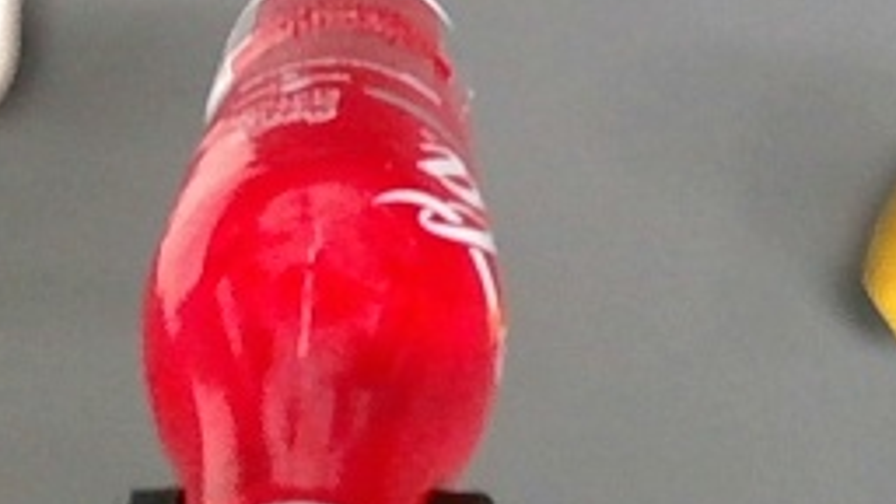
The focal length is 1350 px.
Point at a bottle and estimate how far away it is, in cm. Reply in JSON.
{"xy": [323, 316], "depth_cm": 15.0}
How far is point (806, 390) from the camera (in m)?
0.51
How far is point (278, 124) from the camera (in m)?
0.18
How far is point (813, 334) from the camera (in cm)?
50.8
